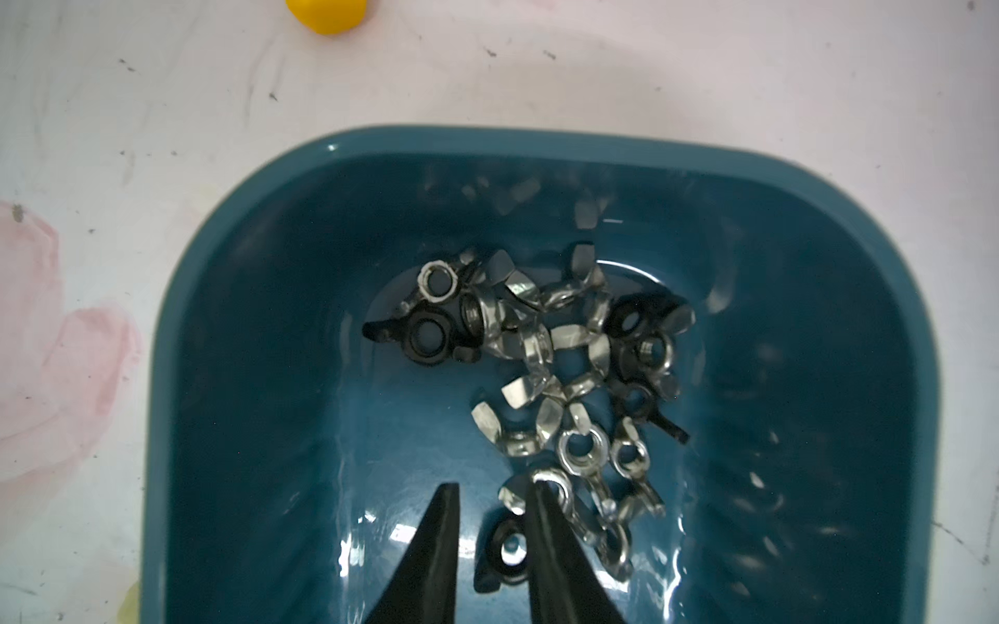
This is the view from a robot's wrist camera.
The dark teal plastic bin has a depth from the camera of 119 millimeters.
